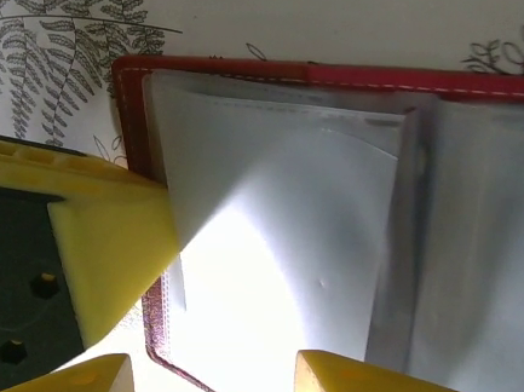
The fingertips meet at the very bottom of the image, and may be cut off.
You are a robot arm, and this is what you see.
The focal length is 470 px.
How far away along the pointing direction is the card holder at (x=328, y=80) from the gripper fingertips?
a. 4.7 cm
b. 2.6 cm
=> b
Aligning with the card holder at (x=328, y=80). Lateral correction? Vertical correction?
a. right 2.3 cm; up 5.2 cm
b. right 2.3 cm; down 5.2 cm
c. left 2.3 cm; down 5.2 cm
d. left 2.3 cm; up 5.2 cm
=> a
